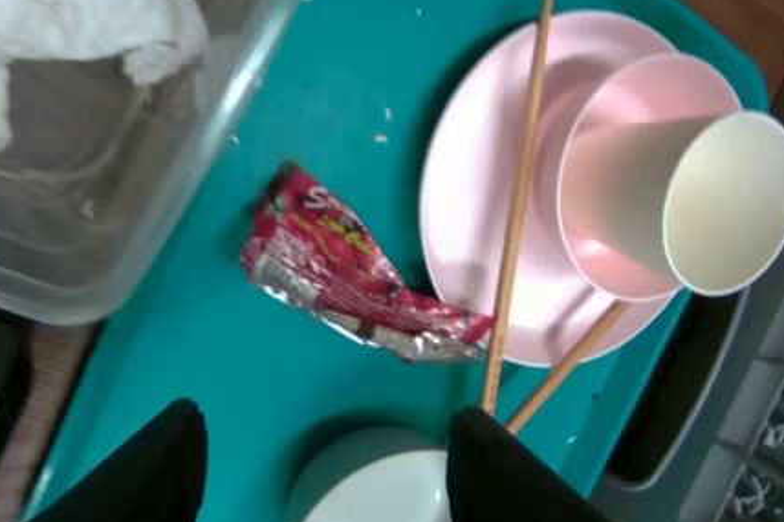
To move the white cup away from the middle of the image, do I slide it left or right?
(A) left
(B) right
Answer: B
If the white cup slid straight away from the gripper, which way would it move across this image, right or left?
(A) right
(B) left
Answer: A
